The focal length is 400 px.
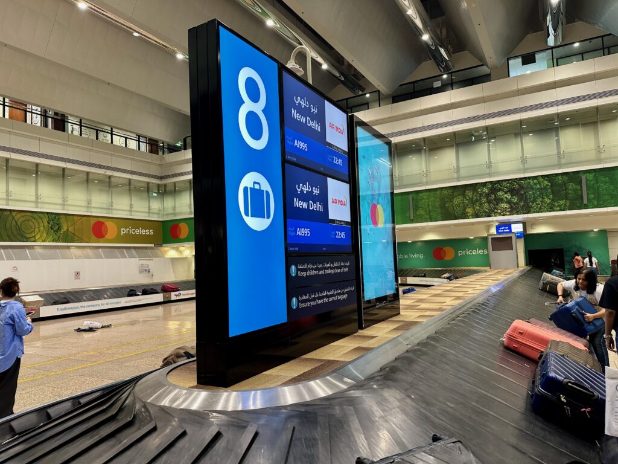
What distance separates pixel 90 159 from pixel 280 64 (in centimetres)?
2210

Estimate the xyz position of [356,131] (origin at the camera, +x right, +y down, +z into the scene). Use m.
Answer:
(0.57, -1.20, 4.80)

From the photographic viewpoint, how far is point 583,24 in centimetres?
1917

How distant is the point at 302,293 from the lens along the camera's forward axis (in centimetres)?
341

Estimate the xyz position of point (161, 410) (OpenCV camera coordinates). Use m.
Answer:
(-0.75, 0.91, 2.05)

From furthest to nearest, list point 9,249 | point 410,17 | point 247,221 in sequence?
point 9,249 → point 410,17 → point 247,221

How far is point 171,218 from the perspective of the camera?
2627cm

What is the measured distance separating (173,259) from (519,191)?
20.1m

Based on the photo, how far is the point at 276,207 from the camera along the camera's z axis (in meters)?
3.11

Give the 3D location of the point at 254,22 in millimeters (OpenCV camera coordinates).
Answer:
(-2293, -8902, 17047)

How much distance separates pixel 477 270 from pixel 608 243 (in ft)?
20.0

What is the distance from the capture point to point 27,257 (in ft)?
60.4

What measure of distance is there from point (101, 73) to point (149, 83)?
230 centimetres

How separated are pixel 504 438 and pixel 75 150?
940 inches

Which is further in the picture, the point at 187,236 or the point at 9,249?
the point at 187,236

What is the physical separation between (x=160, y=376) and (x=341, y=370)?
118cm

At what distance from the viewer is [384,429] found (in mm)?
1936

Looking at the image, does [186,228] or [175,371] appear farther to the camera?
[186,228]

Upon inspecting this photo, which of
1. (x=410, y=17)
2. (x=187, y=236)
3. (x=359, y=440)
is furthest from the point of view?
(x=187, y=236)

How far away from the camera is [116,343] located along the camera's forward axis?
9.09 metres

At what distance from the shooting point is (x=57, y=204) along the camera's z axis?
67.6 ft

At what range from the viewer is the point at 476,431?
2.17 meters

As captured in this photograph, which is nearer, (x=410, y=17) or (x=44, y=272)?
(x=410, y=17)
